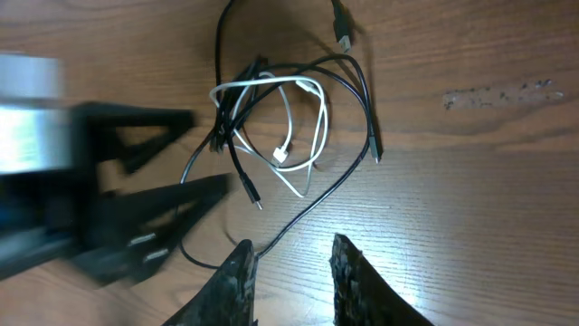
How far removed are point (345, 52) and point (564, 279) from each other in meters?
0.270

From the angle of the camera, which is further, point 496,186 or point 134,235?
point 496,186

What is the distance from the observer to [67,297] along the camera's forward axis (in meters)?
0.577

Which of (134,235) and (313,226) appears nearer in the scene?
(134,235)

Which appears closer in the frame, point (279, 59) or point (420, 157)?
point (420, 157)

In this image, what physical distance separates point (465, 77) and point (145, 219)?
26.7 centimetres

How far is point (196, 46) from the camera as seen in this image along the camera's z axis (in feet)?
1.176

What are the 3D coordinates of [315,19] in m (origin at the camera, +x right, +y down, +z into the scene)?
(0.029, -0.143, 0.294)

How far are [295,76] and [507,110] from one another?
0.620 feet

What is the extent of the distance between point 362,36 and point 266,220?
0.225 m

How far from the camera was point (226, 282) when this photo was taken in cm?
6.8

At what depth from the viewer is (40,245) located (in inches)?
6.59

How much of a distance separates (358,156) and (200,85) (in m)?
0.212

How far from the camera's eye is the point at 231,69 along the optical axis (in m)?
0.343

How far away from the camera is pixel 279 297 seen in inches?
14.28

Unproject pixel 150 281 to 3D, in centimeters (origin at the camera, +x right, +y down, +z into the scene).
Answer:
(-21.6, 19.0, 46.3)

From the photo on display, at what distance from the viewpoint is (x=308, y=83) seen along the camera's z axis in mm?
304

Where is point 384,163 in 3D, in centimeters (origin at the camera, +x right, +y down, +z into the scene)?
(9.5, 0.2, 28.7)

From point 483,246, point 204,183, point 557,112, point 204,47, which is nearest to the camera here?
point 204,183

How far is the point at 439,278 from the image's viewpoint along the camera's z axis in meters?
0.281

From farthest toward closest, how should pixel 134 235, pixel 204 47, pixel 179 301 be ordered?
pixel 179 301 → pixel 204 47 → pixel 134 235

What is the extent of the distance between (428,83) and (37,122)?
278 mm

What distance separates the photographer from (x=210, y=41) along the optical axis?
34.9 cm
